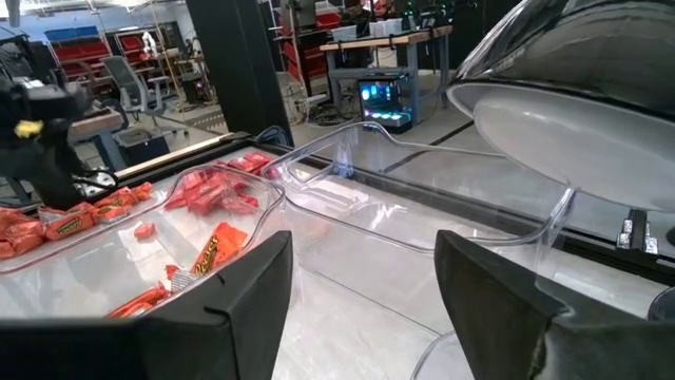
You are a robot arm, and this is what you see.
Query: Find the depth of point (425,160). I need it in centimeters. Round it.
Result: about 51 cm
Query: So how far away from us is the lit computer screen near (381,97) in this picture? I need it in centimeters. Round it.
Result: about 316 cm
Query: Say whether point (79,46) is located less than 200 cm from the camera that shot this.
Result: no
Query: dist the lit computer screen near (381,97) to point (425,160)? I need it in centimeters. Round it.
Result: about 278 cm
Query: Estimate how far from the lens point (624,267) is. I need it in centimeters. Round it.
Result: about 29 cm
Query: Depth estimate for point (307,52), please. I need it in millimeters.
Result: about 3556 mm
